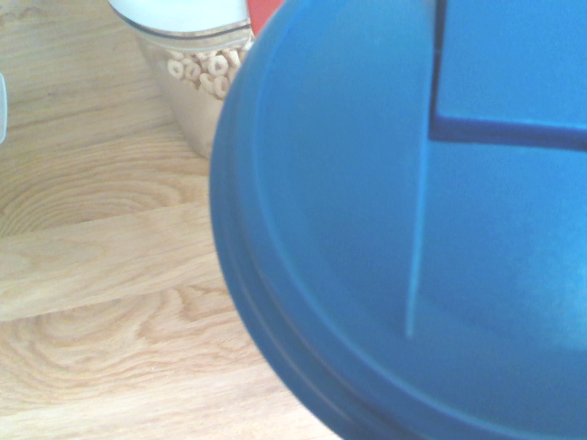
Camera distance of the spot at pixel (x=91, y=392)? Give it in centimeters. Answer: 28.6
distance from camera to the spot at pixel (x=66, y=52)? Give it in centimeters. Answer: 35.1
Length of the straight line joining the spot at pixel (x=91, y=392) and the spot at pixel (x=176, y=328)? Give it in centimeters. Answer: 5.2
